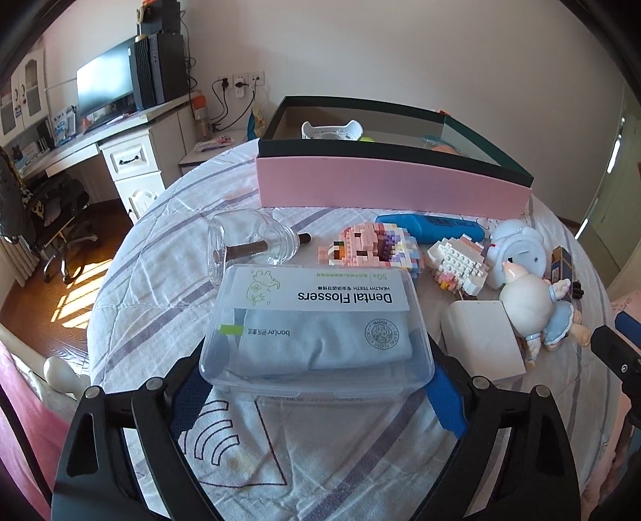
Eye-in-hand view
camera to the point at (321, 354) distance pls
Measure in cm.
8.0 centimeters
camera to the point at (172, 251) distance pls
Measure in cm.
15.7 centimeters
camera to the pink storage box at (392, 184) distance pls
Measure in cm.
18.8 centimeters
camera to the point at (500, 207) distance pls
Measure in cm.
19.8 centimeters
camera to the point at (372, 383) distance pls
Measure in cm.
7.6 centimeters
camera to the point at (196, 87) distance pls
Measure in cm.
96.6 centimeters
